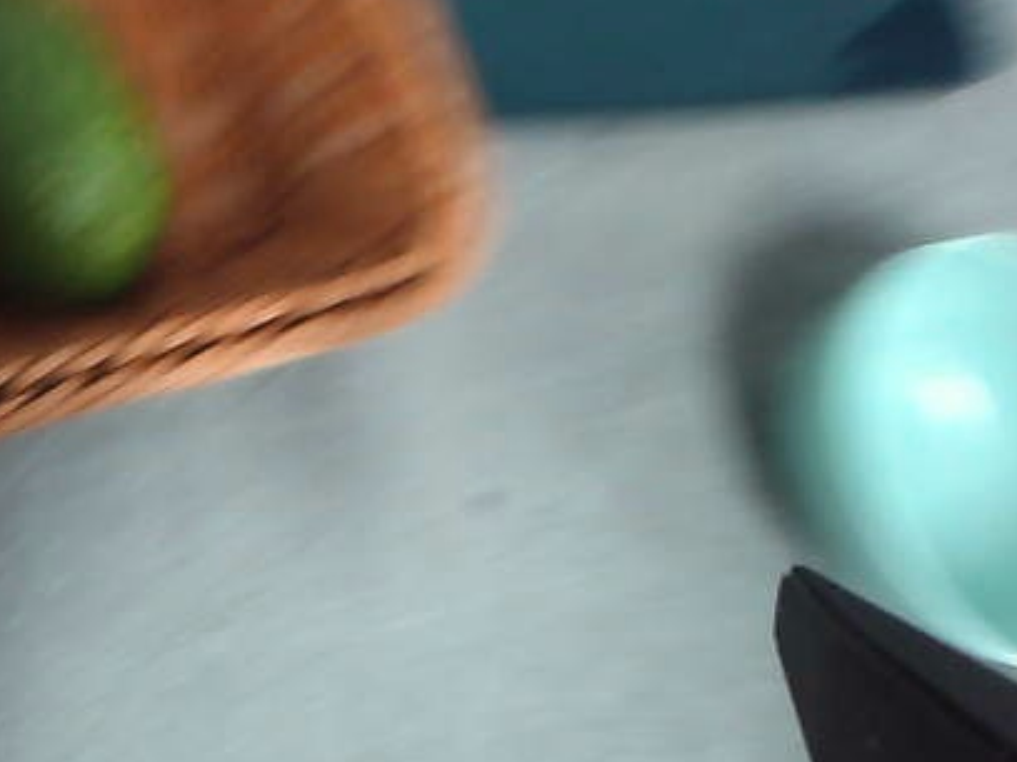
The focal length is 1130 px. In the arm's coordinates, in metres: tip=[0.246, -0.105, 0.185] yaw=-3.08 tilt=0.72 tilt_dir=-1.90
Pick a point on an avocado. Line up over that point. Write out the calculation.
Avocado: pixel (23, 158)
Spot straight below the gripper: (150, 651)
Offset right in the image ≈ -0.039 m
Offset up in the image ≈ 0.093 m
Image right, in the arm's axes = (cos(yaw), sin(yaw)) = (cos(-3.08), sin(-3.08)) = (-0.998, -0.062)
Image up, in the arm's axes = (-sin(yaw), cos(yaw)) = (0.062, -0.998)
Move = offset right * image right + offset up * image up = -0.039 * (-0.998, -0.062) + 0.093 * (0.062, -0.998) = (0.045, -0.090) m
Target = tip + move = (0.246, -0.105) + (0.045, -0.090) = (0.291, -0.195) m
Length of the move = sqrt(0.045^2 + (-0.090)^2) = 0.101 m
Already lined up (within 0.02 m)? 0.101 >= 0.02, so no
